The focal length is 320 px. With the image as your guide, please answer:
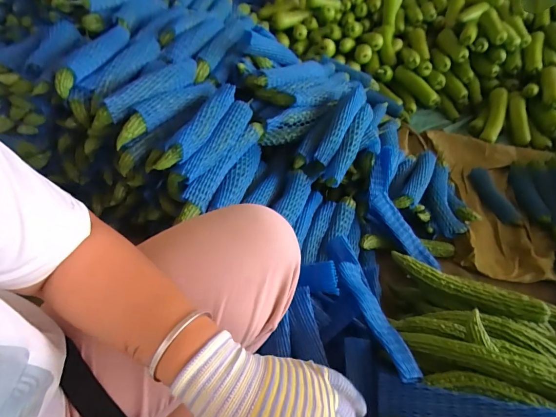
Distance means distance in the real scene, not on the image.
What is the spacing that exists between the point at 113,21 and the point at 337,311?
90.0cm

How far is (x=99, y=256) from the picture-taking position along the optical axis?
0.281 metres

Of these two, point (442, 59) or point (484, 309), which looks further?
point (442, 59)

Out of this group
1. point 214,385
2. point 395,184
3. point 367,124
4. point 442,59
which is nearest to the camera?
point 214,385

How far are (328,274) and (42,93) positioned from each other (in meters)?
0.687

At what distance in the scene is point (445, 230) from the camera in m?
0.858

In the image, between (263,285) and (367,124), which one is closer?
(263,285)

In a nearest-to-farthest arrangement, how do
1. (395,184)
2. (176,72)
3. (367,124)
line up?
(176,72)
(367,124)
(395,184)

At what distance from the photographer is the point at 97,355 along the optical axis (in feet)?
1.084

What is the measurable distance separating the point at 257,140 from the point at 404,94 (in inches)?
39.71

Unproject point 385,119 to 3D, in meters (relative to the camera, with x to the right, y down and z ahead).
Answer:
(0.410, -0.341, 1.235)

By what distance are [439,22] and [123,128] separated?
1504 mm

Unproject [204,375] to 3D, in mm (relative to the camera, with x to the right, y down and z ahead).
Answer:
(-54, 122, 235)

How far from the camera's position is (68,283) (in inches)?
10.89

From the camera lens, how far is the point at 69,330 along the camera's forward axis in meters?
0.329

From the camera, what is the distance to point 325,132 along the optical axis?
76.2 centimetres

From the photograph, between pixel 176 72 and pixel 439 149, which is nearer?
pixel 176 72

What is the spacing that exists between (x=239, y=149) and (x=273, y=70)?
272 mm

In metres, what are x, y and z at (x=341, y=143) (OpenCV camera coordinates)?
(0.152, -0.155, 0.775)

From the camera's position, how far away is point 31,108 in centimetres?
70.3

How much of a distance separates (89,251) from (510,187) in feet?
4.050

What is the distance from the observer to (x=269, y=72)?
0.795 meters

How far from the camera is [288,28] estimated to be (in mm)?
1375
